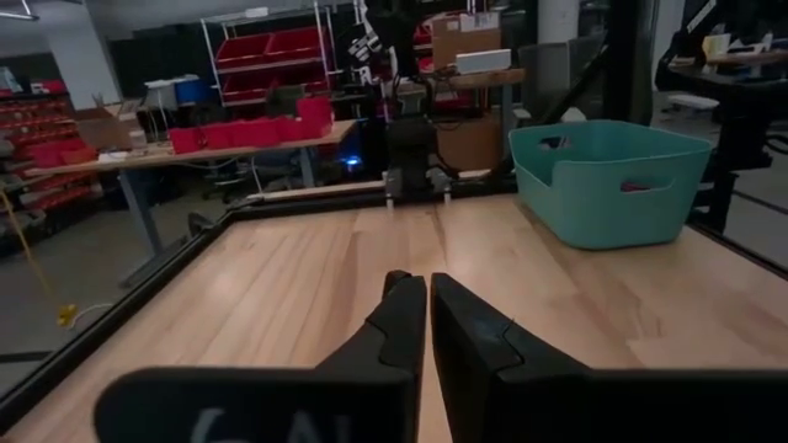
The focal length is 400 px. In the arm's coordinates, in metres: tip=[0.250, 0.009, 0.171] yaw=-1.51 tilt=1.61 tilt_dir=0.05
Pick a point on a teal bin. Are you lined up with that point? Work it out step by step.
Teal bin: at (608, 172)
Going straight down, the gripper lands: below the picture
Offset right in the picture ≈ 0.229 m
Offset up in the picture ≈ 0.356 m
Picture right, in the arm's axes = (cos(yaw), sin(yaw)) = (cos(-1.51), sin(-1.51)) = (0.061, -0.998)
Picture up, in the arm's axes = (-sin(yaw), cos(yaw)) = (0.998, 0.061)
Move = offset right × picture right + offset up × picture up = 0.229 × (0.061, -0.998) + 0.356 × (0.998, 0.061) = (0.369, -0.207) m
New position = tip + move = (0.250, 0.009) + (0.369, -0.207) = (0.619, -0.198) m
Length of the move = √(0.369² + (-0.207)²) = 0.423 m
Lined up (within 0.02 m)? 0.423 ≥ 0.02, so no
